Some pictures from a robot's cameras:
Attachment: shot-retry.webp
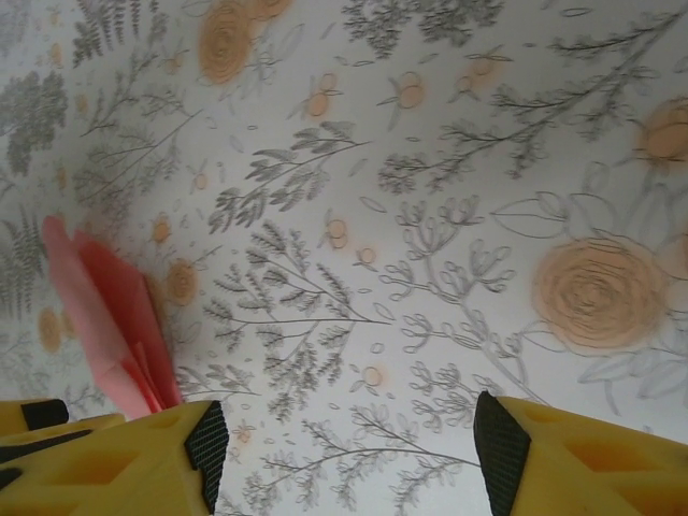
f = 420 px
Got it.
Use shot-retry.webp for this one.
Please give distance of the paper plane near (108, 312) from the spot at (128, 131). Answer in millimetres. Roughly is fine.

125

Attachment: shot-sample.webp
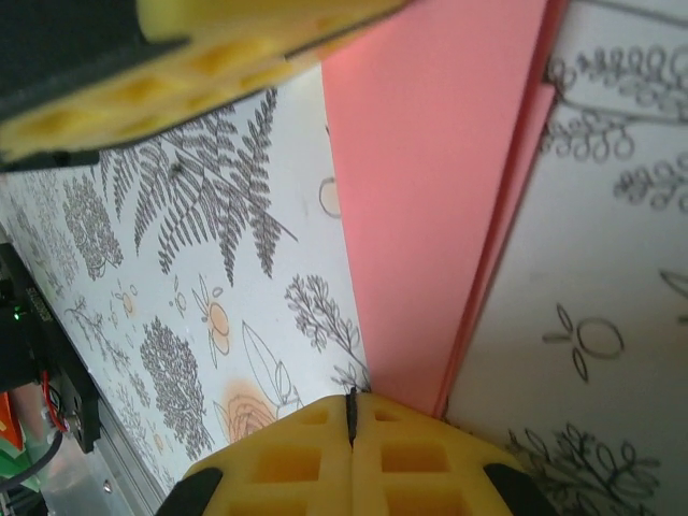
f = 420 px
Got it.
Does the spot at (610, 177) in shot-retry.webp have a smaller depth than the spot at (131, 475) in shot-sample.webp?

yes

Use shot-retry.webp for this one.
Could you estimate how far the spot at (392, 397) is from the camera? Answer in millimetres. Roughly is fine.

186

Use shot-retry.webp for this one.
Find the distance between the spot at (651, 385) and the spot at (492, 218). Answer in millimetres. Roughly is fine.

76

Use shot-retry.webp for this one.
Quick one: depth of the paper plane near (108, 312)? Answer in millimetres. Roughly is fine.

291

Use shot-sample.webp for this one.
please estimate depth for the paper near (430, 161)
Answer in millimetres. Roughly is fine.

68

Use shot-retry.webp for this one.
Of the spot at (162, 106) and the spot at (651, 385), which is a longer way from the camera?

spot at (162, 106)

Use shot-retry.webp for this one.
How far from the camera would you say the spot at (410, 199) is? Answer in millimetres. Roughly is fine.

177

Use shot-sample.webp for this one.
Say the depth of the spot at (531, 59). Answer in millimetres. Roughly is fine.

54

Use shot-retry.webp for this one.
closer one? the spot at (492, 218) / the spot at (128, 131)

spot at (492, 218)

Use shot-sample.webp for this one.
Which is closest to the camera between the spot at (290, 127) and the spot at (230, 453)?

spot at (230, 453)

